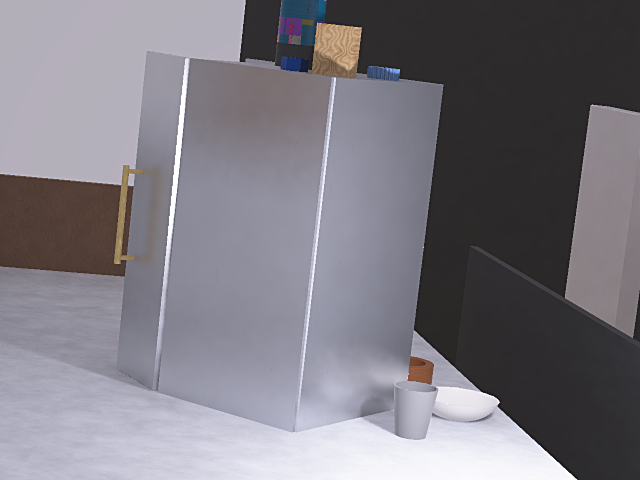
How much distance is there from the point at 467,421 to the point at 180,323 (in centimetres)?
51.5

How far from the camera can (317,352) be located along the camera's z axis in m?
2.525

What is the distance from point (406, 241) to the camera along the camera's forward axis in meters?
2.683

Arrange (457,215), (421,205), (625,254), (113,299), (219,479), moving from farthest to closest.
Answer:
(457,215) > (625,254) > (113,299) > (421,205) > (219,479)

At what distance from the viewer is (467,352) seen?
3852 mm

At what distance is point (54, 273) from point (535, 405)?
1.157m

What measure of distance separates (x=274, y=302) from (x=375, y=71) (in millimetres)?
417

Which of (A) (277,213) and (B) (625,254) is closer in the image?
(A) (277,213)

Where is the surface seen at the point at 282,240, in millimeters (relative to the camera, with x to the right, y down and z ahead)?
(-59, 1, 2507)

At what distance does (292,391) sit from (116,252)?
0.435 m

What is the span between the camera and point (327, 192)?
2473 mm

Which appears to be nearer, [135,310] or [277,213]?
[277,213]

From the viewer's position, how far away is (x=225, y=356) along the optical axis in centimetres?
258.5

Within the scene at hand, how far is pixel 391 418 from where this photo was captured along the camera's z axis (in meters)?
2.676

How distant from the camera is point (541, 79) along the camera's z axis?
21.771 feet

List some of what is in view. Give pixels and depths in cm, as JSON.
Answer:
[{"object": "block", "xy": [336, 50], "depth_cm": 250.5}, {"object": "bowl", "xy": [463, 404], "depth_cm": 278.6}]

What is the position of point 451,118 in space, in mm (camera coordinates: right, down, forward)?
(579, -535, 7040)

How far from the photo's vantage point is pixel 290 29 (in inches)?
105.53
